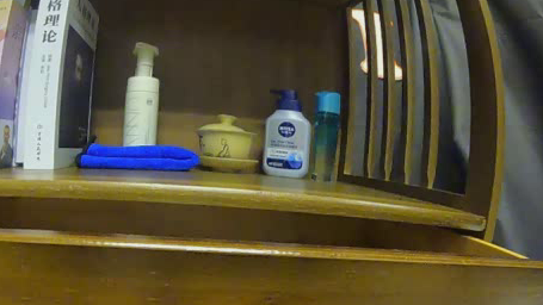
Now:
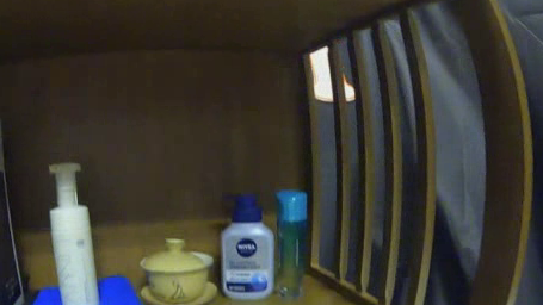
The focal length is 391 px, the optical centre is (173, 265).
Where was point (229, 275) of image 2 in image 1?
[270, 152]
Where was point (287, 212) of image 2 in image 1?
[322, 105]
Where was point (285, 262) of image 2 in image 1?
[319, 148]
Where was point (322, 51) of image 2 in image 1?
[359, 5]
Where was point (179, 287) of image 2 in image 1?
[226, 146]
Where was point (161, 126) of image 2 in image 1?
[228, 44]
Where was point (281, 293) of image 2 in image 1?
[314, 176]
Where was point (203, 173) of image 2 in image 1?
[257, 83]
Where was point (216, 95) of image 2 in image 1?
[275, 28]
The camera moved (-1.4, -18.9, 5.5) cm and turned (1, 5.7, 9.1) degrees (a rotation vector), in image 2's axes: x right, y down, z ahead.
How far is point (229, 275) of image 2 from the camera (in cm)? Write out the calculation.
In image 1: (270, 152)
Lens distortion: too large to triangulate
Depth ~ 44.7 cm
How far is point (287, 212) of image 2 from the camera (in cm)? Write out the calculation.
In image 1: (322, 105)
Lens distortion: too large to triangulate
Depth ~ 40.8 cm
